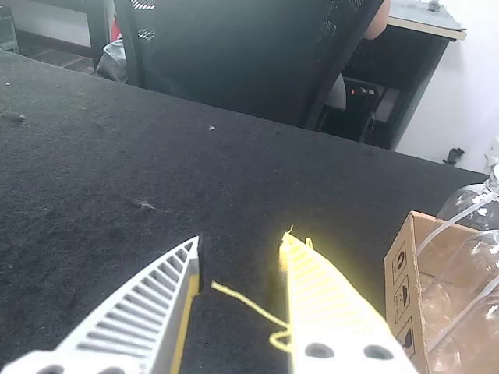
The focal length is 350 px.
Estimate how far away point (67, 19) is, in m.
1.955
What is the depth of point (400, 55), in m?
1.370
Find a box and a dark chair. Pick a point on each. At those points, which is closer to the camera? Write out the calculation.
Box: at (405, 272), depth ~ 23.6 cm
Dark chair: at (234, 47), depth ~ 64.4 cm
Comparison: 23.6 < 64.4
Closer: box
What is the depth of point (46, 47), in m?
2.074
